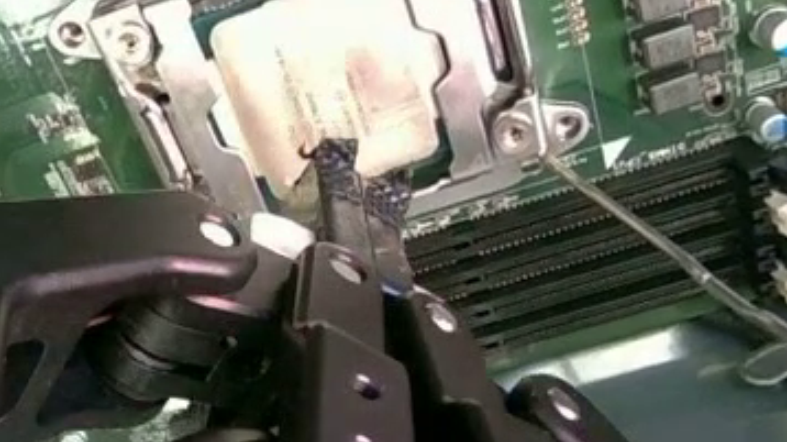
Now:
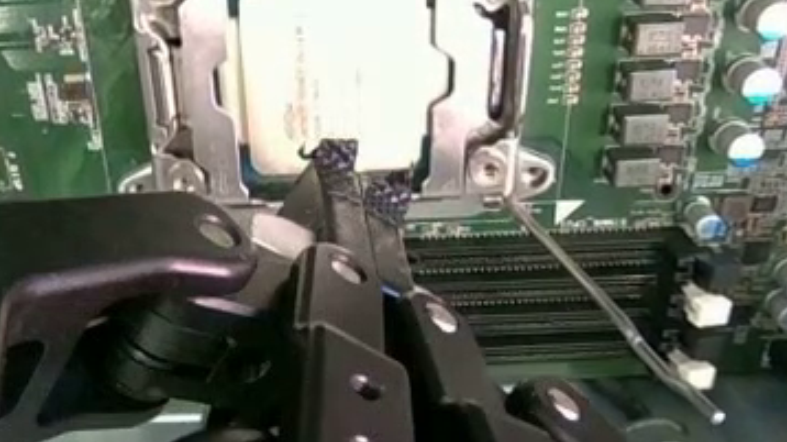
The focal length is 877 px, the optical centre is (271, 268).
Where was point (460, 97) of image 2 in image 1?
[461, 70]
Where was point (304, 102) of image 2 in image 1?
[304, 119]
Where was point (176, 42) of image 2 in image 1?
[165, 98]
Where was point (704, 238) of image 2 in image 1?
[776, 140]
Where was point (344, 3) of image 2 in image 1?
[312, 13]
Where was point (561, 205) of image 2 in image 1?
[607, 148]
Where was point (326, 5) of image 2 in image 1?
[296, 20]
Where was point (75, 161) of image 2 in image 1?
hidden
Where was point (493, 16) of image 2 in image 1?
out of view
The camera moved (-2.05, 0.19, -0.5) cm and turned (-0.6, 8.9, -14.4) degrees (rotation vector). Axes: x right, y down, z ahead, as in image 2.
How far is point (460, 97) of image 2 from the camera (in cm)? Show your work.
Match in image 1: (461, 70)
Lens distortion: small
Corrected for the turn = (461, 70) rotated by (0.6, -8.9, 14.4) degrees = (367, 101)
Disparity in x = 367 - 460 = -93 px
Pixels from centre = 367 - 271 = 96 px
Depth = (focal length × move right - pixels from centre × move ahead) / disparity = (877 × (-2.05) - 96 × (-0.5)) / (-93) = (-1797.85 - (-48)) / (-93) = -1749.85 / (-93) = 18.8 cm
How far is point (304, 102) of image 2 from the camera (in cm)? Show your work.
Match in image 1: (304, 119)
Lens distortion: small
Corrected for the turn = (304, 119) rotated by (0.6, -8.9, 14.4) degrees = (206, 105)
Disparity in x = 206 - 304 = -98 px
Pixels from centre = 206 - 271 = -65 px
Depth = (focal length × move right - pixels from centre × move ahead) / disparity = (877 × (-2.05) - (-65) × (-0.5)) / (-98) = (-1797.85 - 32.5) / (-98) = -1830.35 / (-98) = 18.7 cm
